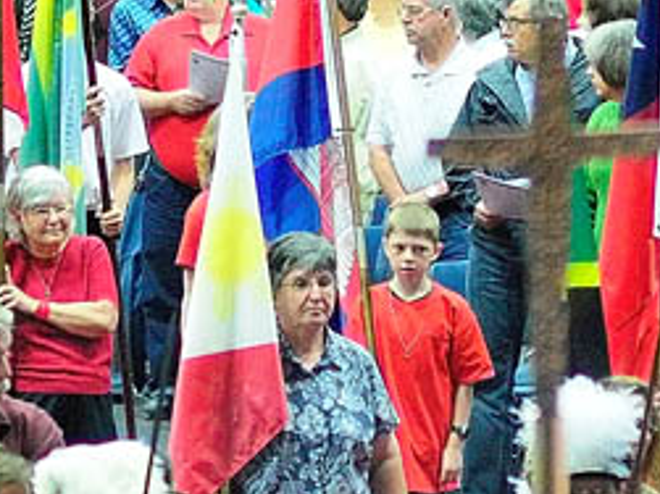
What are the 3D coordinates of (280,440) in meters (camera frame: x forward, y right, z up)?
(14.77, -0.12, -0.45)

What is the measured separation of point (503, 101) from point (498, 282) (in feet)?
2.07

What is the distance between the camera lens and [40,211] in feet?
57.4

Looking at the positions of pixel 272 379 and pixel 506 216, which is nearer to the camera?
pixel 272 379

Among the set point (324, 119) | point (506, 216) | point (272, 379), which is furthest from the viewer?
point (506, 216)

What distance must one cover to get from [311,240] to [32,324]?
282cm

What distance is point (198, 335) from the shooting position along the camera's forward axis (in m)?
14.6

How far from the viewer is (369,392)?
49.5 ft

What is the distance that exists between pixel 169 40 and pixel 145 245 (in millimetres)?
719

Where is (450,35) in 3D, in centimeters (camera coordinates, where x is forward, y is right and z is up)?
(2175, 41, 72)

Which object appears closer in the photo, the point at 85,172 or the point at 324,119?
the point at 324,119

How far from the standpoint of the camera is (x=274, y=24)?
57.2 feet

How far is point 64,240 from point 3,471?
5.98 meters

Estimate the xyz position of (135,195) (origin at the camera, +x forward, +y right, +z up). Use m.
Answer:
(22.37, -0.68, 0.18)

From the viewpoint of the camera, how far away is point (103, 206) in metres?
21.9

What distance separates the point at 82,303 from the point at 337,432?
3058 millimetres

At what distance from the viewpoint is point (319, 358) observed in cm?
1503

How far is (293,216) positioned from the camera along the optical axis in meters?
17.1

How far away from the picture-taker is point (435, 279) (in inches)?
829

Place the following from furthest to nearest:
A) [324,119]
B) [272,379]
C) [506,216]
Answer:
[506,216], [324,119], [272,379]

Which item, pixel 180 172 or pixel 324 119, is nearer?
pixel 324 119

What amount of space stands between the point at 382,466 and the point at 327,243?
0.56 m

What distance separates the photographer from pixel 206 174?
1918 cm
